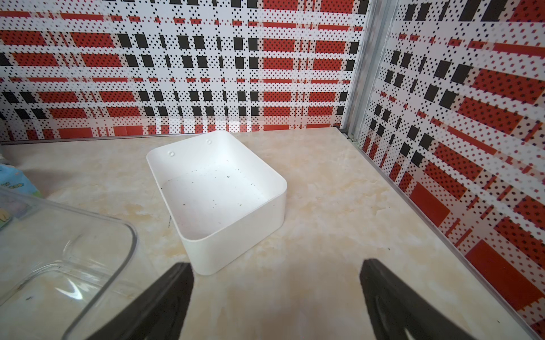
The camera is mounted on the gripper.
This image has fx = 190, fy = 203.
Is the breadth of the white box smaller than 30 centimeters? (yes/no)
yes
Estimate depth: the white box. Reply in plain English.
It's roughly 30.2 centimeters from the lens.
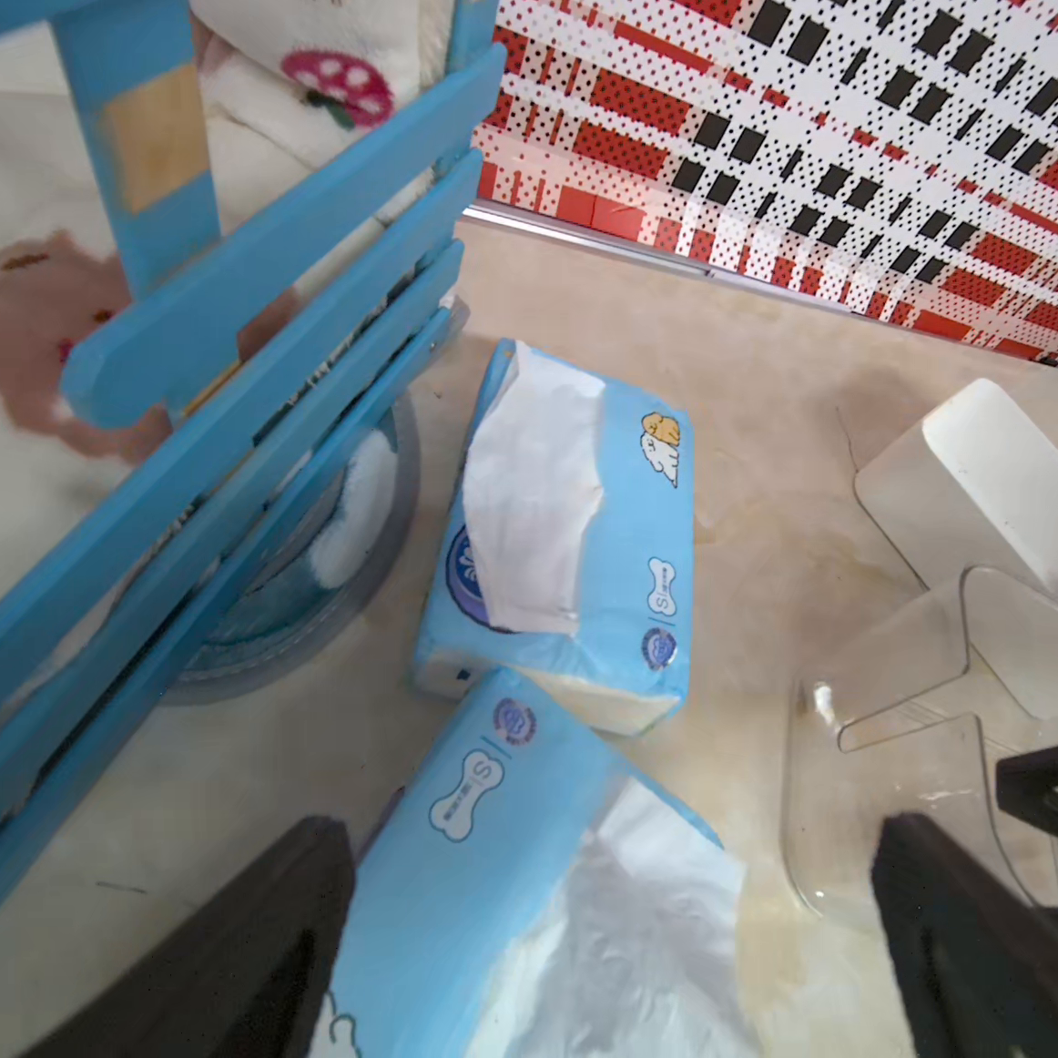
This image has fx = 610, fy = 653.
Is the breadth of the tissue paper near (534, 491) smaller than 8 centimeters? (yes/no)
yes
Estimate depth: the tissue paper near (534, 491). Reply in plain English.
It's roughly 23.5 centimeters from the lens.
